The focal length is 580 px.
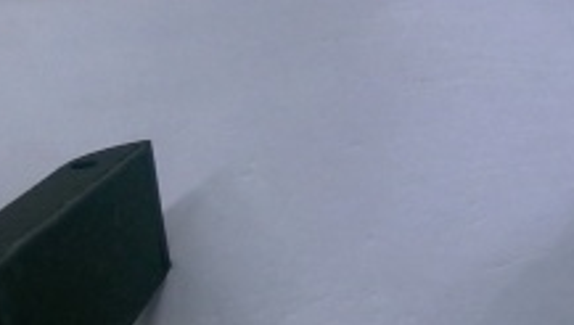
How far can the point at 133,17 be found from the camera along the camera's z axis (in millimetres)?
126

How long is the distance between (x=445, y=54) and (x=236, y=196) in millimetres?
50

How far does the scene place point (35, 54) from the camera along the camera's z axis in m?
0.125

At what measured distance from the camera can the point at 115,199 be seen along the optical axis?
0.267 feet

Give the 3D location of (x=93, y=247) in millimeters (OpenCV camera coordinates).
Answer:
(-24, 11, 77)

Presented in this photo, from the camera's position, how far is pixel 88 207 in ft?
0.250

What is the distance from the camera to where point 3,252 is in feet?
0.214

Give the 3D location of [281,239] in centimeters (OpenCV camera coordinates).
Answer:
(-0.1, 1.3, 10.1)

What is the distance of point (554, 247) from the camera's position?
0.305 feet

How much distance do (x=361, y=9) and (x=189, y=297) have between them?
0.218 ft

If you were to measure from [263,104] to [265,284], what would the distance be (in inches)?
1.38

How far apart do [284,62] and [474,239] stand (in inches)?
2.01

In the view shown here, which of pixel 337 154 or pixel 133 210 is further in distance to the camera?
pixel 337 154

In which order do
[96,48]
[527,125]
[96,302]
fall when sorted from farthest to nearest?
1. [96,48]
2. [527,125]
3. [96,302]

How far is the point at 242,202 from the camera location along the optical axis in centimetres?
10.5

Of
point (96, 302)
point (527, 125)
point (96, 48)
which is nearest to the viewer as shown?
point (96, 302)

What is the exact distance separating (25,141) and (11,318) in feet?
0.194

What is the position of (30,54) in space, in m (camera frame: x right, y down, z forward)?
(-0.050, -0.021, 0.125)

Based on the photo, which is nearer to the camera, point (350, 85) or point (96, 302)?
point (96, 302)

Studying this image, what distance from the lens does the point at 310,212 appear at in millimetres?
102

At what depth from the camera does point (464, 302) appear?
91 mm
